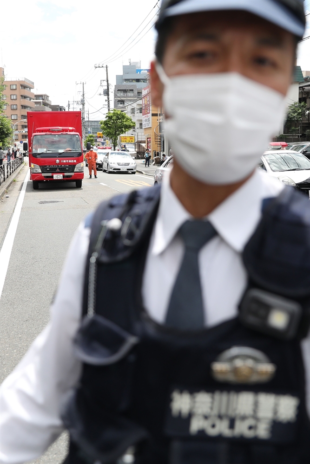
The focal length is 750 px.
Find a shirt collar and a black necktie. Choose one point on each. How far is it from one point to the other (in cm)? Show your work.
Shirt collar: pixel (222, 216), depth ≈ 102.6 cm
Black necktie: pixel (189, 279), depth ≈ 102.1 cm
Gap across the image ≈ 9.7 cm
Depth gap = 102.6 - 102.1 = 0.5 cm
Distance = √(gap across the image² + depth gap²) = √(9.7² + 0.5²) = 9.7 cm
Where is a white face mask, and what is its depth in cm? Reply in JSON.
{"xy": [219, 123], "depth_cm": 103.0}
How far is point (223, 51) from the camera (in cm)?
102.1
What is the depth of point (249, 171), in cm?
103.3
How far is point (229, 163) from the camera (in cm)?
102.7
